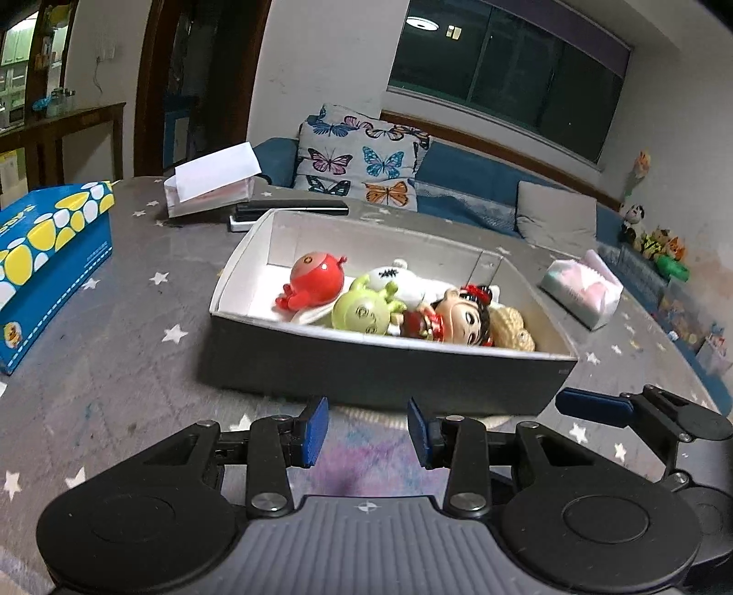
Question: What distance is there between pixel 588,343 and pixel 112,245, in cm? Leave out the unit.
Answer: 65

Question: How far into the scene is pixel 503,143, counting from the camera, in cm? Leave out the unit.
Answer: 222

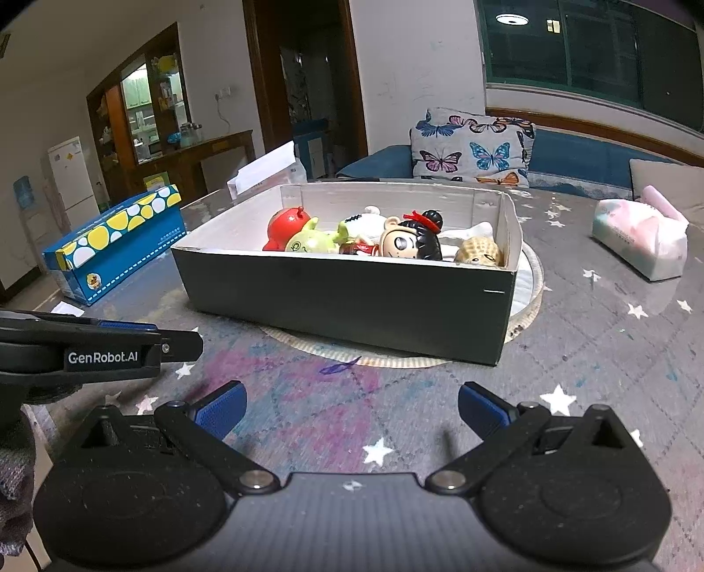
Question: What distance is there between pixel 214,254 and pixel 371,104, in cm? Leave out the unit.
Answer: 207

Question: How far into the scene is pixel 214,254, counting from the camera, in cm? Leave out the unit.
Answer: 24

